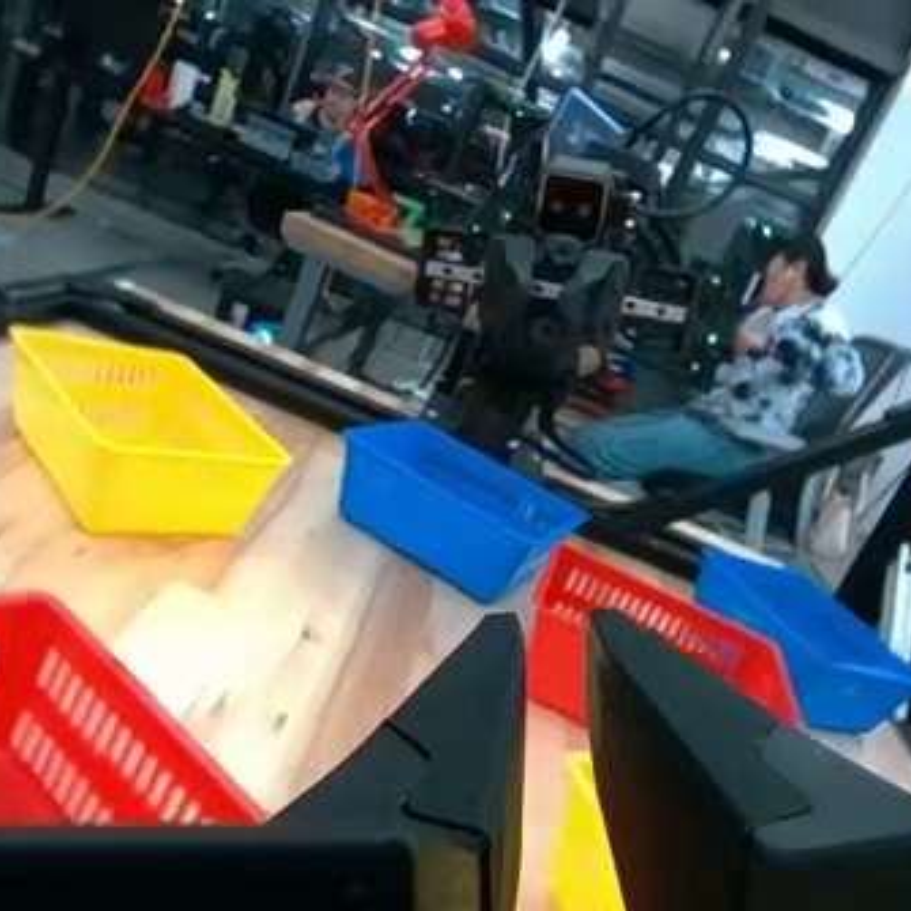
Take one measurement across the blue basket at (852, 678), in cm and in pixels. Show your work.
Physical size ≈ 17.7 cm
Opposite edges: (702, 561), (887, 717)
Size in the image = √((887 − 702)² + (717 − 561)²) = 242 px
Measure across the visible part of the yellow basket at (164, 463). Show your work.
Physical size ≈ 15.7 cm
Opposite edges: (17, 421), (285, 470)
Size in the image = √((285 − 17)² + (470 − 421)²) = 272 px
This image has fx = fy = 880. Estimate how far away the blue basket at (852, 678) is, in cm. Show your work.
Depth = focal length × physical size / size in the image = 880 × 17.7 / 242 = 64.4 cm
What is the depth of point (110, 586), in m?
0.418
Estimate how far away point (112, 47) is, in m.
3.731
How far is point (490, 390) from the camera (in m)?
0.743
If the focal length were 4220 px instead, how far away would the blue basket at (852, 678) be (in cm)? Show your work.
Depth = focal length × physical size / size in the image = 4220 × 17.7 / 242 = 308.7 cm
